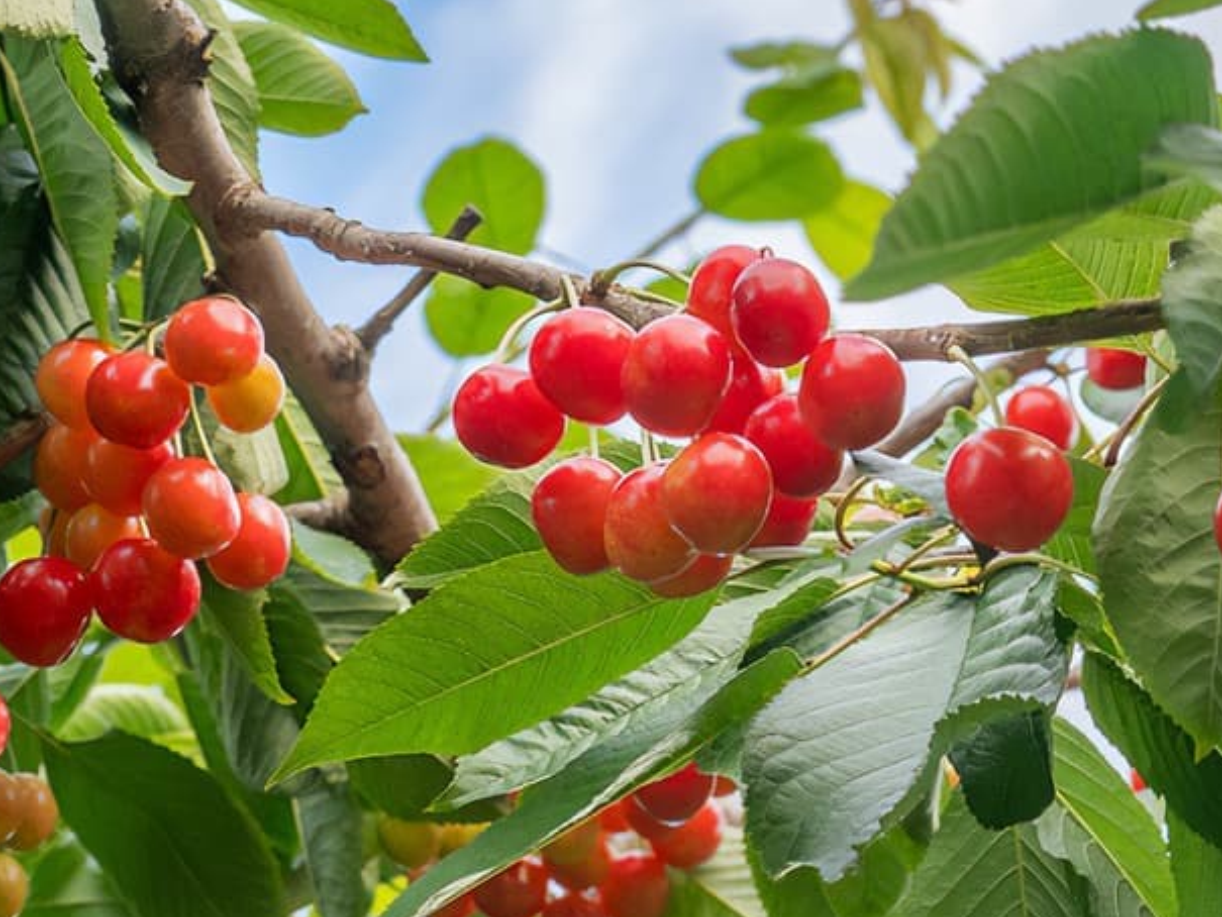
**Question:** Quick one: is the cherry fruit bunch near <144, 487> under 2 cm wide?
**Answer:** nope

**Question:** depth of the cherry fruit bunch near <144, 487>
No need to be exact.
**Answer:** About 63 cm.

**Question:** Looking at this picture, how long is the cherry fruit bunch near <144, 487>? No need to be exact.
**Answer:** Maybe 8 cm.

